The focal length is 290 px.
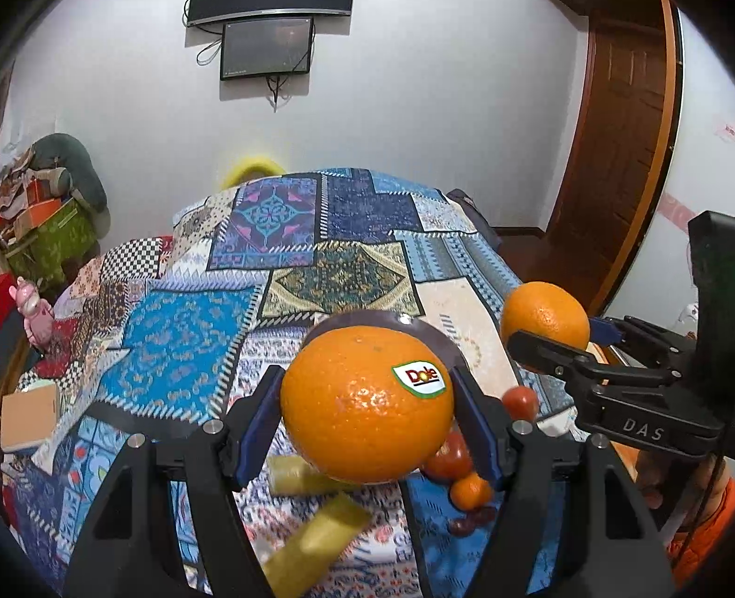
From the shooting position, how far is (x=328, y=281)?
45.9cm

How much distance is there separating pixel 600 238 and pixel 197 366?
222.2 cm

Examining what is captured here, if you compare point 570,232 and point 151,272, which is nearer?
point 151,272

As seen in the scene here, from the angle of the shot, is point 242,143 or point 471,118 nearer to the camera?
point 242,143

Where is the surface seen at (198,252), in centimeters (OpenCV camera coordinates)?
(-31.3, -8.5, 46.2)

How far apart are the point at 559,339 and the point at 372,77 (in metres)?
1.444

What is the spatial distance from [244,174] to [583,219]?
2.213 m

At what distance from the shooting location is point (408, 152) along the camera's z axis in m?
1.406

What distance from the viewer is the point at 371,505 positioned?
193 mm

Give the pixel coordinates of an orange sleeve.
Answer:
(705, 536)

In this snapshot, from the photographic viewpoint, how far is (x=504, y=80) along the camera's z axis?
1.200 metres

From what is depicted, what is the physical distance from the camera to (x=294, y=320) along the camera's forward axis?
36.5cm

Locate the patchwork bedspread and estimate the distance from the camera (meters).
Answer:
[190, 330], 0.345 meters

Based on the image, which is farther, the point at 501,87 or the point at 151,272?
the point at 501,87

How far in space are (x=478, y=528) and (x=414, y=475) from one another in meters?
0.081

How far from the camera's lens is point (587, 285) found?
63.45 inches

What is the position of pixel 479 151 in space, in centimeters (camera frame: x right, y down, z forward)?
(69.1, -90.4, 150.5)

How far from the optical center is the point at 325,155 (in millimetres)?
1295

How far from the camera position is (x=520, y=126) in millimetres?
1432
